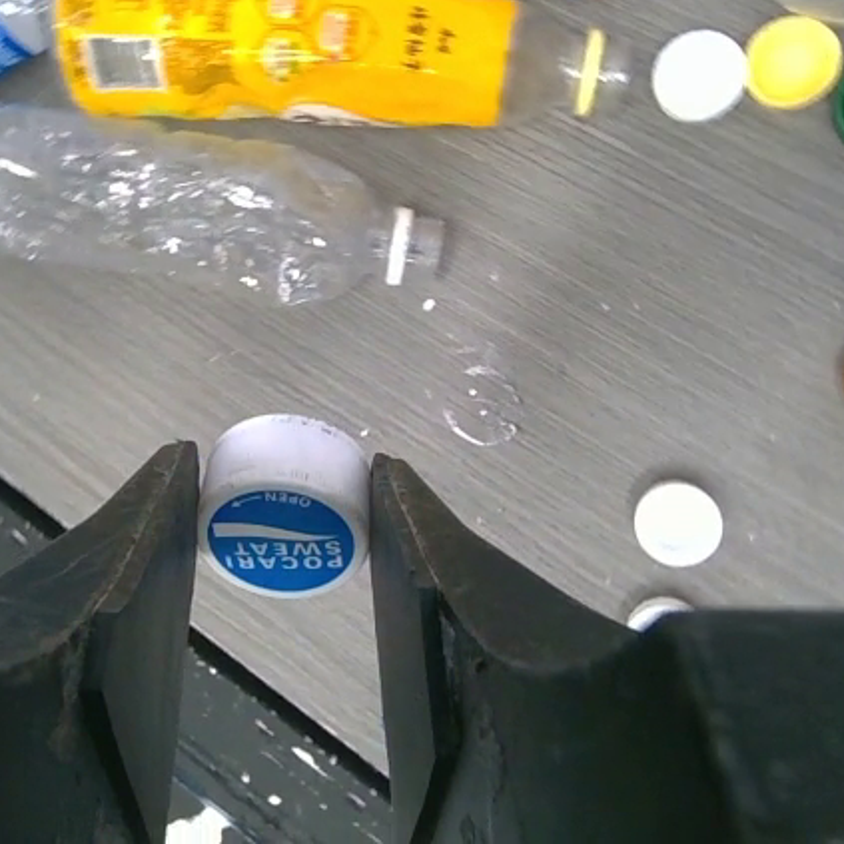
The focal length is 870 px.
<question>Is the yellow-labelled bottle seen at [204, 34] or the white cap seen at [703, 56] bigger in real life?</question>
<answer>yellow-labelled bottle</answer>
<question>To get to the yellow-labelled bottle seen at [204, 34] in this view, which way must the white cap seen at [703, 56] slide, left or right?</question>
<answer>left</answer>
